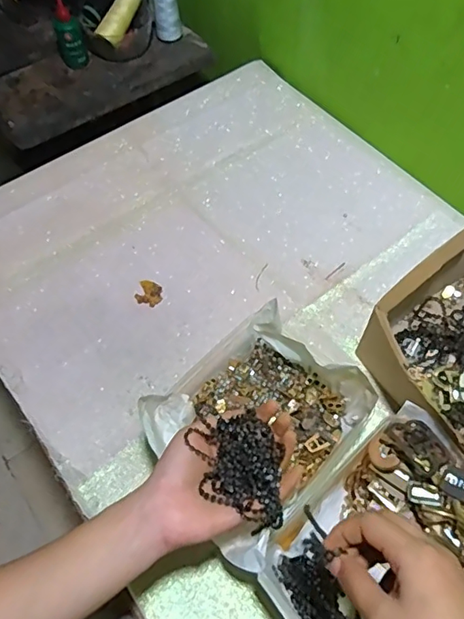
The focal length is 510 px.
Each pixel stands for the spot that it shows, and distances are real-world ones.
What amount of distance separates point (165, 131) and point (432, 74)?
385 millimetres

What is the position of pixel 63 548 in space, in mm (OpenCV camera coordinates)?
(-115, 163, 358)

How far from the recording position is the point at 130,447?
1.822 ft

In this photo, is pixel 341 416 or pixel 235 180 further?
pixel 235 180

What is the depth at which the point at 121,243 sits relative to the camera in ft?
2.23

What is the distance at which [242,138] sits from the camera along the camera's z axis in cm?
76.7

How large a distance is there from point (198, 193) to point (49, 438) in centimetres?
37.4

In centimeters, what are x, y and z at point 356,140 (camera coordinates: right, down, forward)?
(18.9, -25.7, 75.7)

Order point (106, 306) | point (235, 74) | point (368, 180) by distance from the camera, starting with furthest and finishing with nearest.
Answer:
1. point (235, 74)
2. point (368, 180)
3. point (106, 306)

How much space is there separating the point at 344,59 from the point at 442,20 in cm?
17.8

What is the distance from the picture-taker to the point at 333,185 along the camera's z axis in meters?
0.72

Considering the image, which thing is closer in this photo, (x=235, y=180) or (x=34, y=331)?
(x=34, y=331)

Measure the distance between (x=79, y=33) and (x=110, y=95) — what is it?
10.9 cm

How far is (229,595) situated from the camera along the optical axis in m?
0.48

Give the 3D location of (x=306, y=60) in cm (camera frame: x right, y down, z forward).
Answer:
(11.6, -38.6, 76.8)

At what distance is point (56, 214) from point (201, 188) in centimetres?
20.4

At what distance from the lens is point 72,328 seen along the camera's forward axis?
624 mm

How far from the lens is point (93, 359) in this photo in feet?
1.98

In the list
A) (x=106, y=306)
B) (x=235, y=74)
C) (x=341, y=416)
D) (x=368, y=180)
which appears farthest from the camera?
(x=235, y=74)

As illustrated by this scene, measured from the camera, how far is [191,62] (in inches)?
34.90

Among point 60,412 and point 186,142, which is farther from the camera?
point 186,142

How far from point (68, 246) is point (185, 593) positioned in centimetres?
43.8

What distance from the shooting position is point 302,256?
0.67 meters
